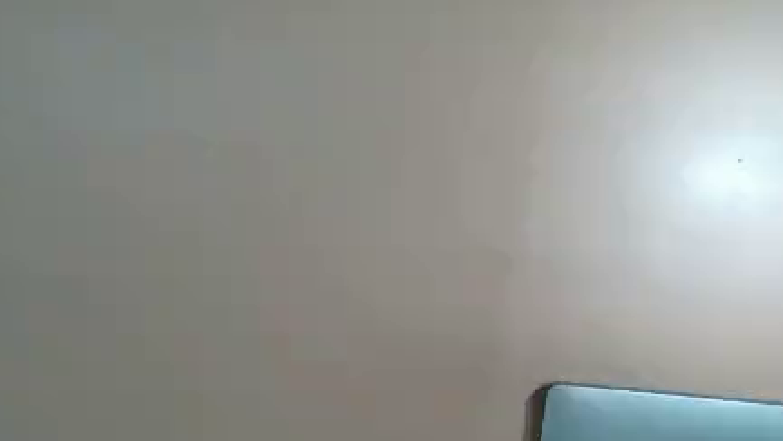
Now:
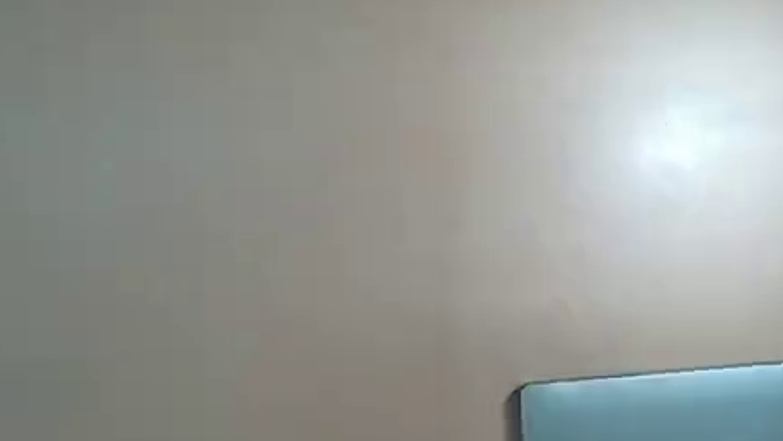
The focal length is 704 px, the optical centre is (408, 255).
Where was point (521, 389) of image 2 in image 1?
[549, 387]
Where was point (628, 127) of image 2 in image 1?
[700, 152]
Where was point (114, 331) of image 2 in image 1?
[161, 263]
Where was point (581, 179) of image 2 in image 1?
[645, 195]
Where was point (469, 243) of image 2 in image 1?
[525, 237]
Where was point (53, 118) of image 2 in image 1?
[137, 41]
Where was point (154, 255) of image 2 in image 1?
[214, 195]
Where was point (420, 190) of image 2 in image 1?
[487, 177]
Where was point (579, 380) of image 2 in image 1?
[607, 389]
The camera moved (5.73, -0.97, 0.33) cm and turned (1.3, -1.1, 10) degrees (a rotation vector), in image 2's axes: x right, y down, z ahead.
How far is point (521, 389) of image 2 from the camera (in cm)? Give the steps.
Same point in image 1: (549, 387)
Lens distortion: small
With the camera's turn undone = (549, 387) rotated by (-1.3, 1.1, -10) degrees = (586, 376)
Disparity in x = 586 - 521 = 65 px
Pixels from centre = 586 - 408 = 178 px
Depth = (focal length × move right - pixels from centre × move ahead) / disparity = (704 × 5.73 - 178 × 0.33) / 65 = (4033.92 - 58.74) / 65 = 3975.18 / 65 = 61.2 cm
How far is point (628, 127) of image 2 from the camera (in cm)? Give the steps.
Same point in image 1: (700, 152)
Lens distortion: small
With the camera's turn undone = (700, 152) rotated by (-1.3, 1.1, -10) degrees = (694, 117)
Disparity in x = 694 - 628 = 66 px
Pixels from centre = 694 - 408 = 286 px
Depth = (focal length × move right - pixels from centre × move ahead) / disparity = (704 × 5.73 - 286 × 0.33) / 66 = (4033.92 - 94.38) / 66 = 3939.54 / 66 = 59.7 cm
